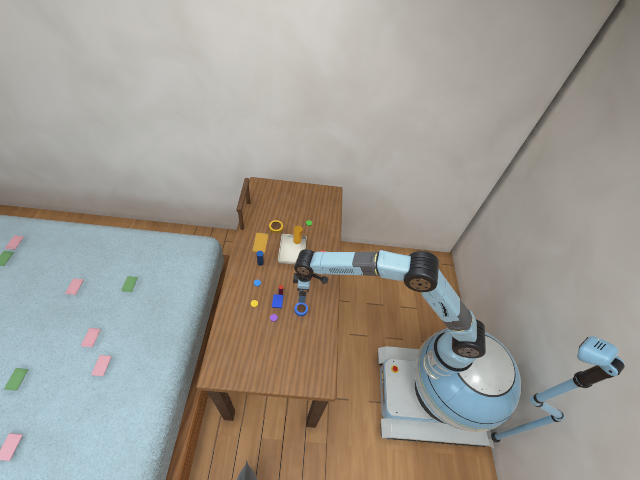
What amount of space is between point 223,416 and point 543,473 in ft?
5.52

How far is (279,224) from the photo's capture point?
81.58 inches

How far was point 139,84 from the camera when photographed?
2013mm

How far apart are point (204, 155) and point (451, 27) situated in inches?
64.05

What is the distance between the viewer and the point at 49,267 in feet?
6.80

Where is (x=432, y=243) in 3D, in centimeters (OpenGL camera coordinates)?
(94.9, -3.0, -300.9)

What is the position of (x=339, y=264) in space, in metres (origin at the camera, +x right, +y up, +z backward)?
(0.072, -0.090, -1.316)

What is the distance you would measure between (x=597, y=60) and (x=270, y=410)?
2.55m

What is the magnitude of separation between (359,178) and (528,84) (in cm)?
109.1

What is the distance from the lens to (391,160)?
2336 millimetres

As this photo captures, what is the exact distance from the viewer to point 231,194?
268.0cm

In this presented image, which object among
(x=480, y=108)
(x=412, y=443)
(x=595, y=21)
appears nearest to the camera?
(x=595, y=21)

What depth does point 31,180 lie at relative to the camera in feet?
8.81

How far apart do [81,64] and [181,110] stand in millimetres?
538

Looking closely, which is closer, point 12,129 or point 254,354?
point 254,354

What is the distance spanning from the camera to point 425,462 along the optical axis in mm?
2119

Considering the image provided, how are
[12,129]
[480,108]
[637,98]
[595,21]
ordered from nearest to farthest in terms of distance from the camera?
[637,98]
[595,21]
[480,108]
[12,129]

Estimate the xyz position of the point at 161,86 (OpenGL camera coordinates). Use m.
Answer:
(-0.895, 0.867, -2.015)

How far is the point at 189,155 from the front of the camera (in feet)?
7.88

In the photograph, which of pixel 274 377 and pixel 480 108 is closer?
pixel 274 377

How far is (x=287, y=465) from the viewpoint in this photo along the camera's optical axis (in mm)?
2042

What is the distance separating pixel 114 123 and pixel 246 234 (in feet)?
3.74

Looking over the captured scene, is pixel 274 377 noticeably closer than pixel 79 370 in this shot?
Yes
